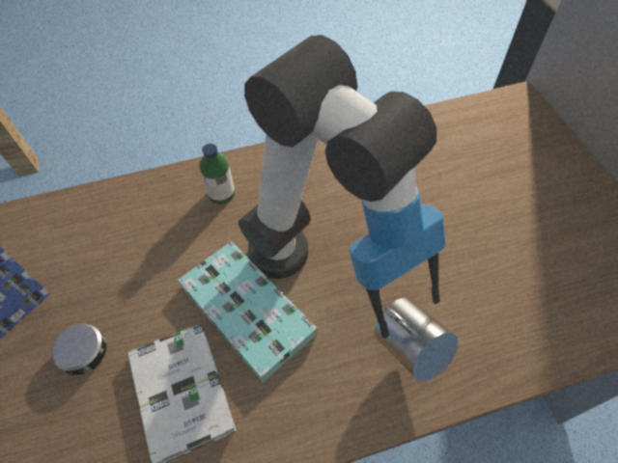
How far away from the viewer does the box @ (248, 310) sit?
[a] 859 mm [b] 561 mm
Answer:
a
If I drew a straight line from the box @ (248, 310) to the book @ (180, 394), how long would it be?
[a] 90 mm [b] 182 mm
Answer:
b
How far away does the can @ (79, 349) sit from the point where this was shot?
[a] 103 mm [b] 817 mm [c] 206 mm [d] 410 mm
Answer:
b
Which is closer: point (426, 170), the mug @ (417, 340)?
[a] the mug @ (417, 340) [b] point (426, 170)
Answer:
a
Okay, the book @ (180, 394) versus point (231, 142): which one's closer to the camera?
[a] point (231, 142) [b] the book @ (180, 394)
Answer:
b
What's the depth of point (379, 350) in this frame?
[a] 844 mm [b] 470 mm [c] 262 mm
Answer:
a
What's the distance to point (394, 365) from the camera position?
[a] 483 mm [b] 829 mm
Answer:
b
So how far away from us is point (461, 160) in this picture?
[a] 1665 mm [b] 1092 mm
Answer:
b
